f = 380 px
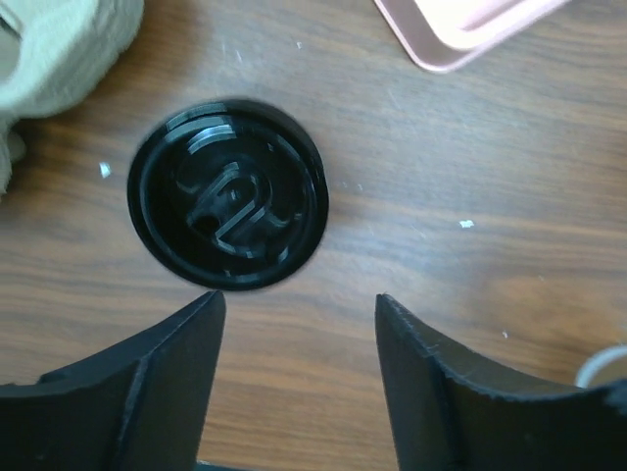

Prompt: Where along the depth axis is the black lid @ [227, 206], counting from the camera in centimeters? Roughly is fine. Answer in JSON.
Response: {"value_cm": 19}

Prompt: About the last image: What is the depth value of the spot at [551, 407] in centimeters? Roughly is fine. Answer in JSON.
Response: {"value_cm": 4}

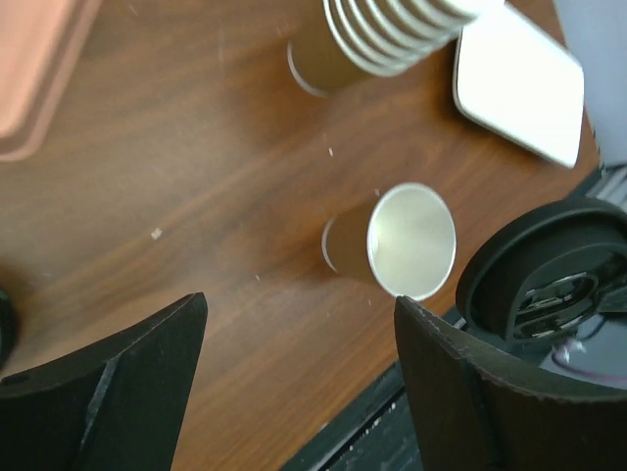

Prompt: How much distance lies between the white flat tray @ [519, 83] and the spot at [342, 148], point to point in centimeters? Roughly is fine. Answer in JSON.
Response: {"value_cm": 27}

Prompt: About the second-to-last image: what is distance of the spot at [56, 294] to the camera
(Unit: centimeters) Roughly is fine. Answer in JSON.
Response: {"value_cm": 26}

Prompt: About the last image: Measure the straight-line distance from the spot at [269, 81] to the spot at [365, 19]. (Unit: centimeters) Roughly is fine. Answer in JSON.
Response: {"value_cm": 12}

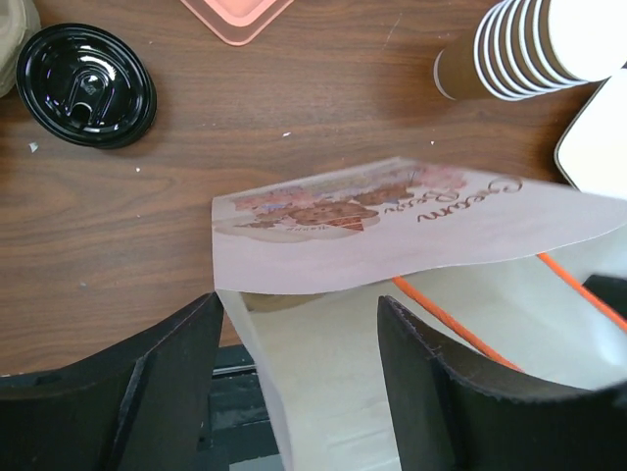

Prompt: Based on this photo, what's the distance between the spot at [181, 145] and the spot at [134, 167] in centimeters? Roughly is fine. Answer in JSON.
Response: {"value_cm": 5}

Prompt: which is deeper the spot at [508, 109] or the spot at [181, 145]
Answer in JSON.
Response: {"value": "spot at [508, 109]"}

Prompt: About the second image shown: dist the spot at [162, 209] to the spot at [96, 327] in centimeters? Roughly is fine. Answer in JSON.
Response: {"value_cm": 10}

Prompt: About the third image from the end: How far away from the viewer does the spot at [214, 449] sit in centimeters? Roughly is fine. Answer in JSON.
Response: {"value_cm": 30}

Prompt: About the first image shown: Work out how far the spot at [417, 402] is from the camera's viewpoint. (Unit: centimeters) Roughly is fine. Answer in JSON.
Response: {"value_cm": 9}

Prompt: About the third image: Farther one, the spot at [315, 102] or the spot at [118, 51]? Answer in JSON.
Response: {"value": "spot at [315, 102]"}

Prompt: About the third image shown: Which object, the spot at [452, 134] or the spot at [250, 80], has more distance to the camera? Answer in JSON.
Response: {"value": "spot at [452, 134]"}

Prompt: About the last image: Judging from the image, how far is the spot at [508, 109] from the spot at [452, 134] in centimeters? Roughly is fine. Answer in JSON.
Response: {"value_cm": 9}

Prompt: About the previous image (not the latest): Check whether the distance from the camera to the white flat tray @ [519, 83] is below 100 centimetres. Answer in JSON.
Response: {"value": true}

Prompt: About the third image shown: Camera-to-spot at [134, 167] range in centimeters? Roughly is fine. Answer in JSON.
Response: {"value_cm": 37}

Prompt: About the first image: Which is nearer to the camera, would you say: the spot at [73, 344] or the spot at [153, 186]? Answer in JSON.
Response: {"value": "spot at [153, 186]"}

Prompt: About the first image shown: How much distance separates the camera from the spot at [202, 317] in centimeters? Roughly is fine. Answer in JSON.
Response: {"value_cm": 12}

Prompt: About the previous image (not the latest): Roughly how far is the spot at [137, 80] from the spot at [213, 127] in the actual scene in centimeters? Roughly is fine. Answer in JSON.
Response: {"value_cm": 6}

